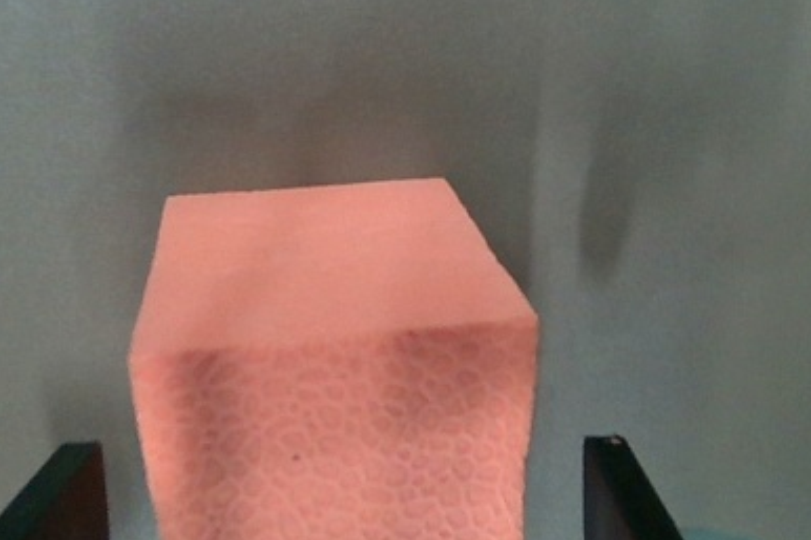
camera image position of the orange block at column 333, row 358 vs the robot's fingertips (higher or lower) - higher
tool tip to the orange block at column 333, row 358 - 6 centimeters
